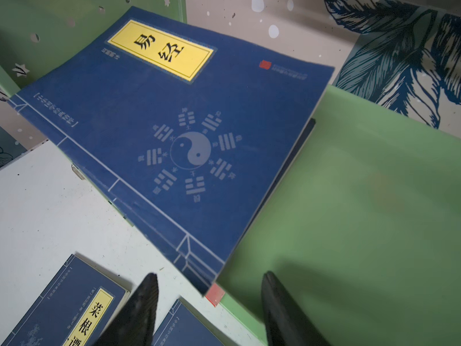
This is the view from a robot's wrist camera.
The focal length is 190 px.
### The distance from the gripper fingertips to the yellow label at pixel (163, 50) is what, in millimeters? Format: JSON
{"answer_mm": 156}

